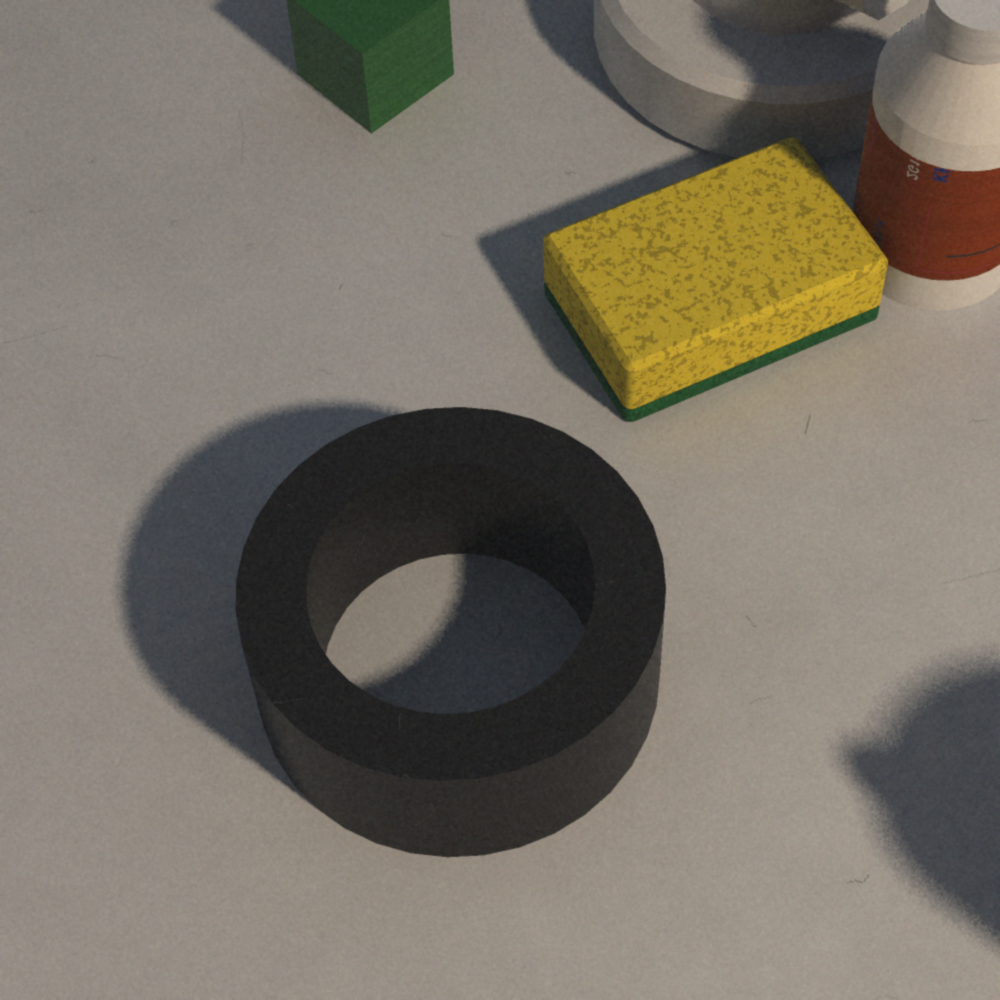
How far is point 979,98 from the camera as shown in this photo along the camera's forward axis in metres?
0.609

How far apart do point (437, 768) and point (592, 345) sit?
0.539 feet

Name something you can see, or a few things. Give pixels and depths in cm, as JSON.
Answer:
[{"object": "sponge", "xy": [712, 278], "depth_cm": 65.2}]

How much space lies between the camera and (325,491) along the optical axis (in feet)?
1.946

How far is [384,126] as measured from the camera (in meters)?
0.726

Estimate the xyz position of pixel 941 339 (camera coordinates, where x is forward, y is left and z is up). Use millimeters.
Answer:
(674, -135, 49)

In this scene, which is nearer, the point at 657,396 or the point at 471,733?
the point at 471,733

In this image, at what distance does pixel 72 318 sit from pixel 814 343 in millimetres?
231

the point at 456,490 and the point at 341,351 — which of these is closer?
the point at 456,490

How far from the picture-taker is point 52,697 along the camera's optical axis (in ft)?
2.021

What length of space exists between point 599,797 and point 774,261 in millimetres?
173

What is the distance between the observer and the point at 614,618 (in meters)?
0.570

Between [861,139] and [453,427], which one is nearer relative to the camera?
[453,427]

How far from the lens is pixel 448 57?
729 millimetres

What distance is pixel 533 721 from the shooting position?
0.554 m

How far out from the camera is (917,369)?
0.668 metres

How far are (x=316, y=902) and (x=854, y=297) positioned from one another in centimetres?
24.2

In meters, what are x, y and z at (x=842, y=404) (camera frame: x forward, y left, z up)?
(0.662, -0.103, 0.029)
